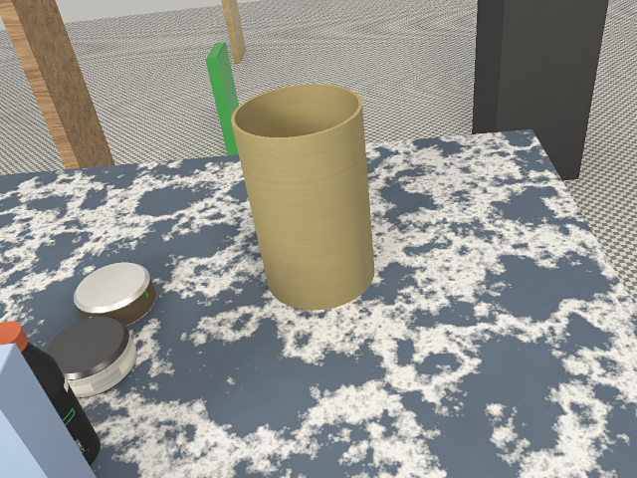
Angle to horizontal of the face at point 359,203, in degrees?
90

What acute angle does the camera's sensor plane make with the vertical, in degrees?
36

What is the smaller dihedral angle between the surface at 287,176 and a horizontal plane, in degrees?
90

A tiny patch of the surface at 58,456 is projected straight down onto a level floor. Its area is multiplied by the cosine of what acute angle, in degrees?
90

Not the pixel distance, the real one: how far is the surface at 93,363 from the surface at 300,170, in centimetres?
26.9

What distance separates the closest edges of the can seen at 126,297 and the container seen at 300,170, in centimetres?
12.9

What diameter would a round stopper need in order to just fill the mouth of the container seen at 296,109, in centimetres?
12.0

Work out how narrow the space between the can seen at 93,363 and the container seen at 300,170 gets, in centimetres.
15.6

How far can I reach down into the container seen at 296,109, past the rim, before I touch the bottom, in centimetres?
20.2

